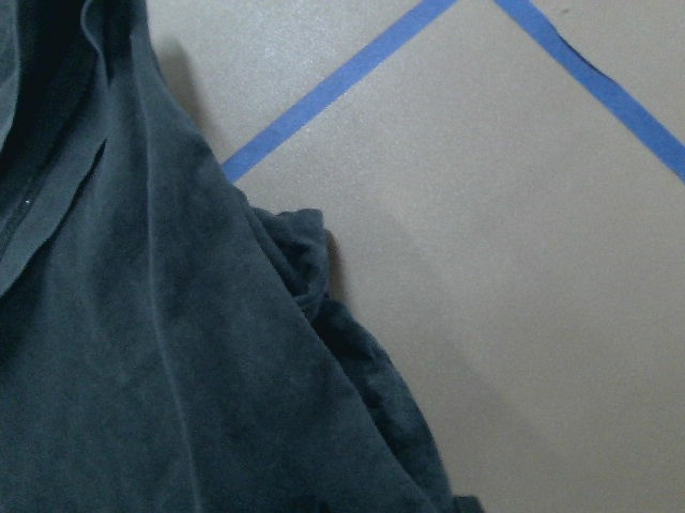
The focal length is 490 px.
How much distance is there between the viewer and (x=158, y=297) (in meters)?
0.175

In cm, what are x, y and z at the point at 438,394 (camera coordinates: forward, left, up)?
(18.0, -3.4, -5.1)

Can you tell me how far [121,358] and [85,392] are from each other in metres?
0.023

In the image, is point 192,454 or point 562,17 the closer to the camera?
point 192,454

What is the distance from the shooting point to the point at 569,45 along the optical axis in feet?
0.638

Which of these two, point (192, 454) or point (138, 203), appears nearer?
point (192, 454)

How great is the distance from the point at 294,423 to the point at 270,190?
92mm

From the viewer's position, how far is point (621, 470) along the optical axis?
0.546ft

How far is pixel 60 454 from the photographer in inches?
7.76

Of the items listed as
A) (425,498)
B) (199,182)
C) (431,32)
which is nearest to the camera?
(425,498)

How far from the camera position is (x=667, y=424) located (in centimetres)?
16.6

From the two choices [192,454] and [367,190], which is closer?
[192,454]

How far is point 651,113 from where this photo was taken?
185 millimetres

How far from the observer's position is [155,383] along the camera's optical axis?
7.45 inches

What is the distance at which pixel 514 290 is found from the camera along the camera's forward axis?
0.597 ft

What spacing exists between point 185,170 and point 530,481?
16.4 centimetres

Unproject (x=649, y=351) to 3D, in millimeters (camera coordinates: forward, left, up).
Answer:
(171, -106, -33)

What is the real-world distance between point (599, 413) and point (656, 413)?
0.060ft

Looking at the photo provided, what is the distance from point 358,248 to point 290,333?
45 millimetres

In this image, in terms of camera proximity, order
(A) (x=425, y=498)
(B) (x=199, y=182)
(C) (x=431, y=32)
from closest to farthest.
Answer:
(A) (x=425, y=498)
(B) (x=199, y=182)
(C) (x=431, y=32)

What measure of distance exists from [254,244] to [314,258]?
0.023 meters

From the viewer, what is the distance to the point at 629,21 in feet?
0.630

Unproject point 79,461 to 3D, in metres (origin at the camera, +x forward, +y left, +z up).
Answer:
(0.195, 0.104, -0.082)
